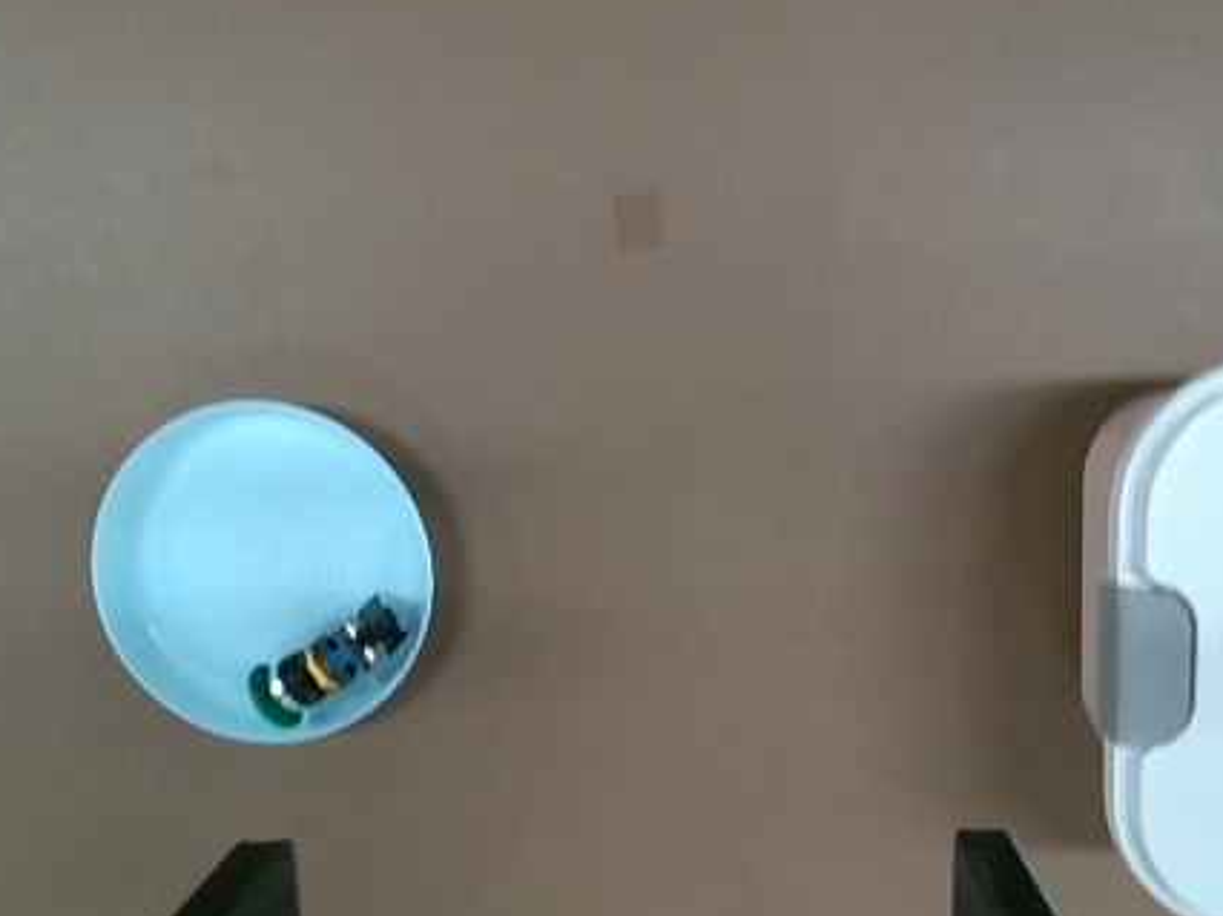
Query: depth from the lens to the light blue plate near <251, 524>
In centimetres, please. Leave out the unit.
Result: 60.1
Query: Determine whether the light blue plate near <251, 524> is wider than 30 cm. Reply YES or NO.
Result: NO
